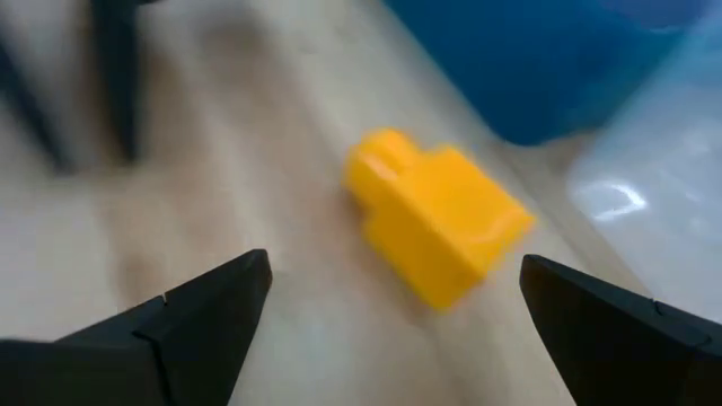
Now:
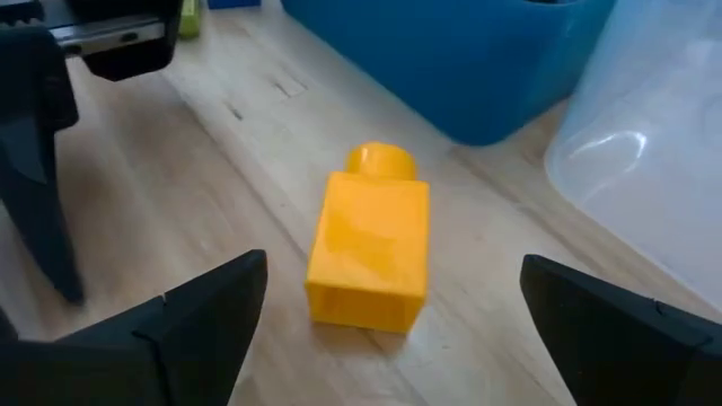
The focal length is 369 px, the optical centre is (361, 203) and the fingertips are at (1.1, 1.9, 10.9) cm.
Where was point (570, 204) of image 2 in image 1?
[581, 215]
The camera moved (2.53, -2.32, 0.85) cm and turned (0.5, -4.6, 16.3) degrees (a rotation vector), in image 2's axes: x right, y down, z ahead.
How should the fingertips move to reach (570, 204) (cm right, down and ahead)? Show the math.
Match in image 1: (581, 215)
Lens distortion: small
With the camera's turn undone = (581, 215) rotated by (-0.5, 4.6, -16.3) degrees = (617, 149)
Disparity in y = 149 - 204 = -55 px
Pixels from centre = 149 - 203 = -54 px
Depth = (focal length * move down - pixels from centre * move ahead) / disparity = (369 * (-2.32) - (-54) * 0.85) / (-55) = (-856.08 - (-45.9)) / (-55) = -810.18 / (-55) = 14.7 cm
Right of the camera = (x - centre x) * depth / focal length = (570 - 361) * 14.7 / 369 = 8.3 cm
Down from the camera = (y - centre y) * depth / focal length = (204 - 203) * 14.7 / 369 = 0.0 cm
Offset = (right, down, depth) - fingertips = (8.3, 0.0, 14.7) - (1.1, 1.9, 10.9) = (7.2, -1.9, 3.8) cm
Would the fingertips close on that exact spot? no
